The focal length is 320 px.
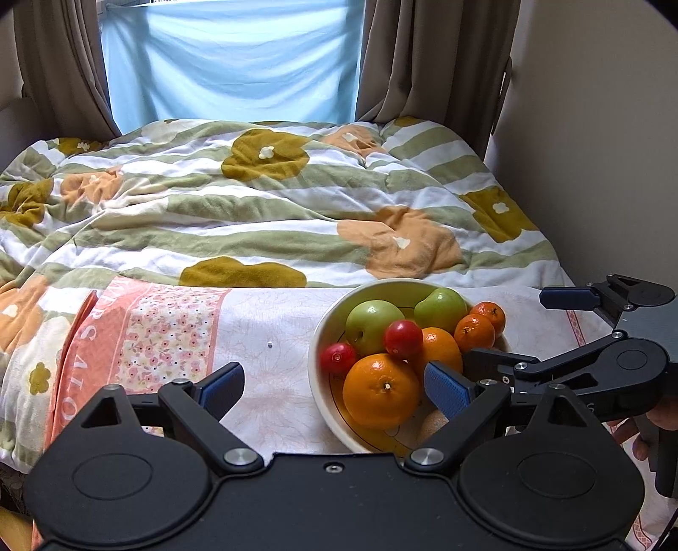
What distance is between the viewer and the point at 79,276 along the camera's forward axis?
57.1 cm

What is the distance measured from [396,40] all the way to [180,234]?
948 mm

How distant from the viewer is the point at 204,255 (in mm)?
637

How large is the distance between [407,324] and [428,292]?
0.10 m

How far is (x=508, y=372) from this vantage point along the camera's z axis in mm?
160

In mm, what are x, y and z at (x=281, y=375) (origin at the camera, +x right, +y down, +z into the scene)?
(-48, 75, 283)

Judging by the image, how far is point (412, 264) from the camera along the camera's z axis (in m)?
0.65

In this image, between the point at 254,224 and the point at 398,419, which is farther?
the point at 254,224

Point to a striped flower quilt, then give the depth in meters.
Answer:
(262, 204), 0.725 meters

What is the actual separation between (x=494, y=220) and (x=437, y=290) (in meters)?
0.63

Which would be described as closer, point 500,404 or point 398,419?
point 500,404

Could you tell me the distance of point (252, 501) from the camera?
4.9cm

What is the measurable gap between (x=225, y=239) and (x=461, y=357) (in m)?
0.56

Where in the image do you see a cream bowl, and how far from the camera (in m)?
(327, 334), 0.285 m

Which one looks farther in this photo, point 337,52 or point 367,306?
point 337,52

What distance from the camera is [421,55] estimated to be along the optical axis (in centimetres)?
83.6

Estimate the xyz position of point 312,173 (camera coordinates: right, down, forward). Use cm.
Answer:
(-5.5, -31.1, 76.9)

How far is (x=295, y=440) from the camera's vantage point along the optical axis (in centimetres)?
24.5

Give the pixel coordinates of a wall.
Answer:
(593, 127)

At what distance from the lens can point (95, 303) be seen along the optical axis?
0.31m
